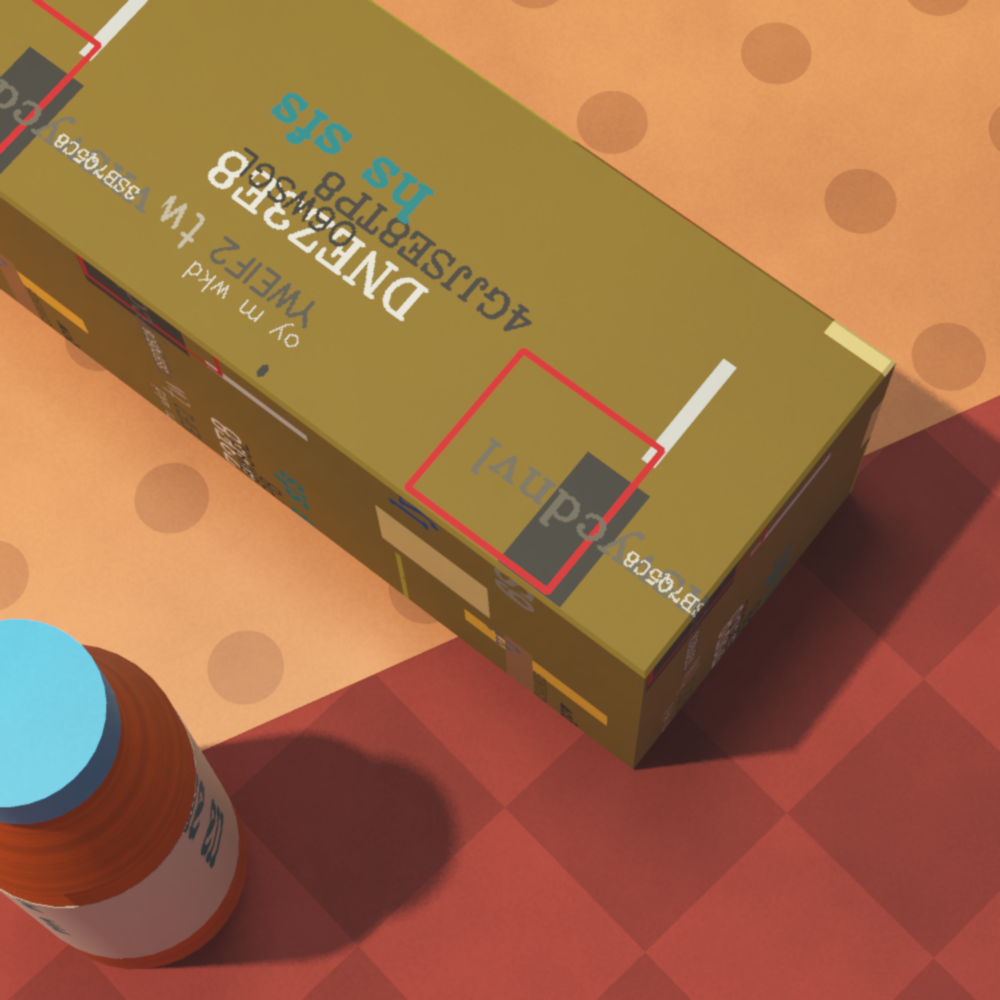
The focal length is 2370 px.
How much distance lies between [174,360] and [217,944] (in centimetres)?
11.8

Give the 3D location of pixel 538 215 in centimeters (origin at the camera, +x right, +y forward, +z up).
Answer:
(0.7, 44.9, 5.4)

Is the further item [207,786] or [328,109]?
[328,109]

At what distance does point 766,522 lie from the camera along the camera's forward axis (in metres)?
0.428

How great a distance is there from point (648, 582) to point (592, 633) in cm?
1.4

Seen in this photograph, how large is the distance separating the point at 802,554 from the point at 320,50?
14.6cm

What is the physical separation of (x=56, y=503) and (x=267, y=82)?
0.108 meters

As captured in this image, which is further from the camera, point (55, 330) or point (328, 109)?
point (55, 330)

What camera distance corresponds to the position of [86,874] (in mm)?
392

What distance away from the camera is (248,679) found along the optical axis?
0.495 metres

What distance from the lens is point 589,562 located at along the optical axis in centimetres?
42.6

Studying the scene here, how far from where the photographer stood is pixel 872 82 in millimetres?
538

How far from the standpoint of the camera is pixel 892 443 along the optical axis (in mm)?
510

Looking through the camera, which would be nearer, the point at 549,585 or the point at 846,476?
the point at 549,585

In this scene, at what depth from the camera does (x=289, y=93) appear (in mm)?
459

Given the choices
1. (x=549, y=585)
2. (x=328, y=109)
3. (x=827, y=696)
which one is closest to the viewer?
(x=549, y=585)

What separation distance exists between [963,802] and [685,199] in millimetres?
147

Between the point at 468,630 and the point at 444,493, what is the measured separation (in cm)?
6.1

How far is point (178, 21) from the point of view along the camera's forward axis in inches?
18.29

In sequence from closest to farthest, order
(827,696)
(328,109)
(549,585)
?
1. (549,585)
2. (328,109)
3. (827,696)

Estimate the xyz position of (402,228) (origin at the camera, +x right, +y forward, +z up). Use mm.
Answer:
(-18, 448, 51)

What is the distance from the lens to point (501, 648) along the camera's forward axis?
47.7 centimetres

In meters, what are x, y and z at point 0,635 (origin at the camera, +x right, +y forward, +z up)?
(-0.078, 0.371, -0.021)
